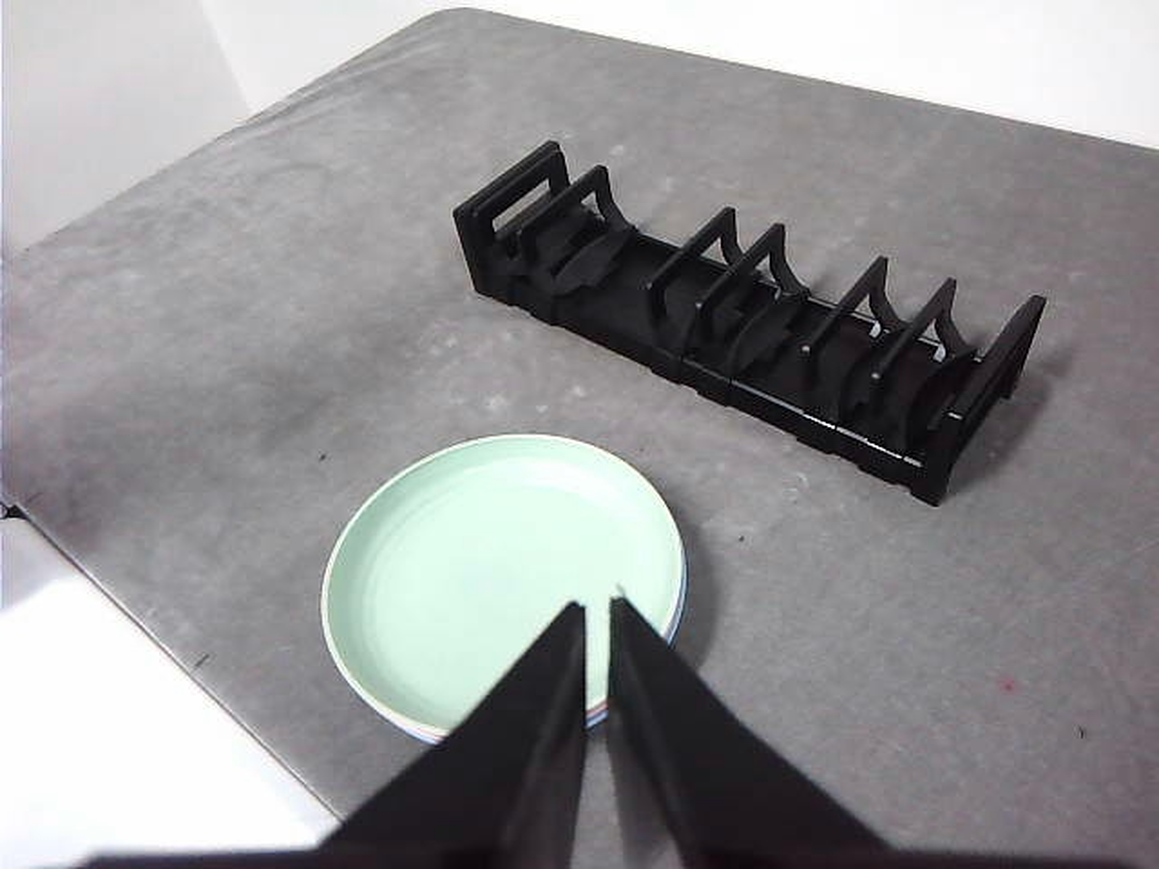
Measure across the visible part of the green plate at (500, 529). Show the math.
Real size ~ 20.6 cm
Opposite edges: (322, 604), (684, 562)
Size in the image = sqrt((684 - 322)**2 + (604 - 562)**2) = 364 px
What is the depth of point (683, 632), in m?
0.461
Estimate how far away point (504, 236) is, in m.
0.639
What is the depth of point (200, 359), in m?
0.672
